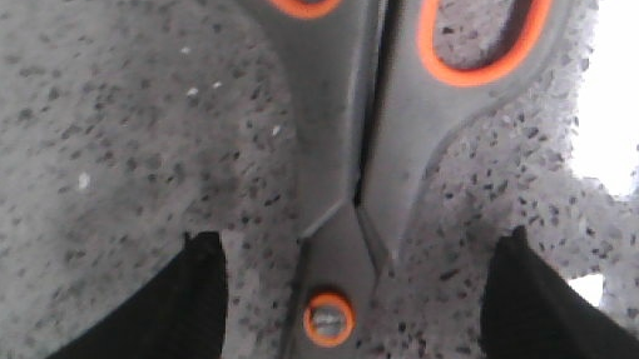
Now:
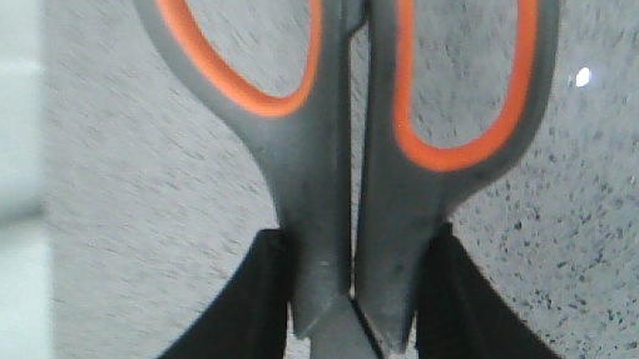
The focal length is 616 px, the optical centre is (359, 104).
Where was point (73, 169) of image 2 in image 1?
out of view
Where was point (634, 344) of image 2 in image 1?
out of view
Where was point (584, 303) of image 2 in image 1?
hidden
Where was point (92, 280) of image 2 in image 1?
out of view
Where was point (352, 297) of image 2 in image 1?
moved
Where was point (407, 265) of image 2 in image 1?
moved
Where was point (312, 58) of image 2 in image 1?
moved
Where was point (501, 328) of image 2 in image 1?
on the gripper
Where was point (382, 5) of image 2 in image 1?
moved
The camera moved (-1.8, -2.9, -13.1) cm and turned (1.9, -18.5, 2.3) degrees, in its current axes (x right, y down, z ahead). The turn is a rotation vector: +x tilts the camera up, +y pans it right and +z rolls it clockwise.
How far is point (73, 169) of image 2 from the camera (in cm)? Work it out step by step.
Match in image 1: out of view, so can't triangulate
Depth ≈ 35.7 cm
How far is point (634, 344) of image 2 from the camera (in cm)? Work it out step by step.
Match in image 1: out of view, so can't triangulate
Depth ≈ 23.9 cm
